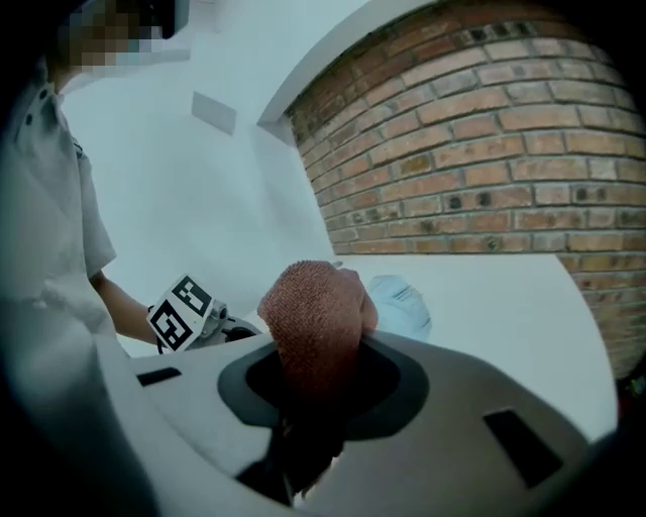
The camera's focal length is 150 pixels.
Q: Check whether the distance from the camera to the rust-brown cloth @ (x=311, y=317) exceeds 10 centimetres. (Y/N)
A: N
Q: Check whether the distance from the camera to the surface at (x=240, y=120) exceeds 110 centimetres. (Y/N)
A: N
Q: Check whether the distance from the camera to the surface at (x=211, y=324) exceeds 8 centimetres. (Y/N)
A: Y
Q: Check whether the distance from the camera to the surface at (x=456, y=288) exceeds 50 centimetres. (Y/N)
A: N
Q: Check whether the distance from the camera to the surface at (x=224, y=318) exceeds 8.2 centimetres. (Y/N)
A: Y
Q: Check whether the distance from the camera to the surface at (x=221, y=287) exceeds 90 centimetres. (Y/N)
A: N
